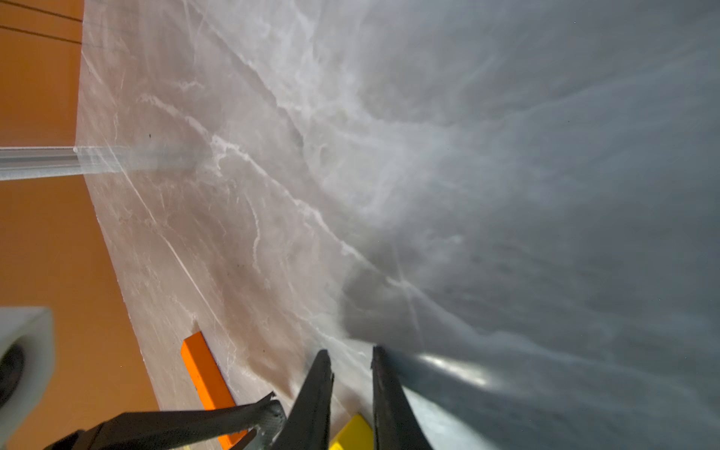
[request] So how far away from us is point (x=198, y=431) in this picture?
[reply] About 12.0 cm
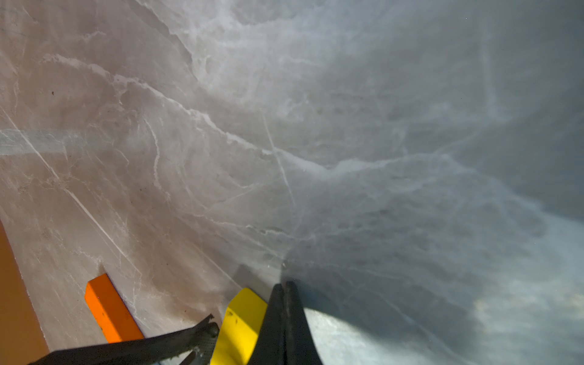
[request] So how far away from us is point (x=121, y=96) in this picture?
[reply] About 13.5 cm
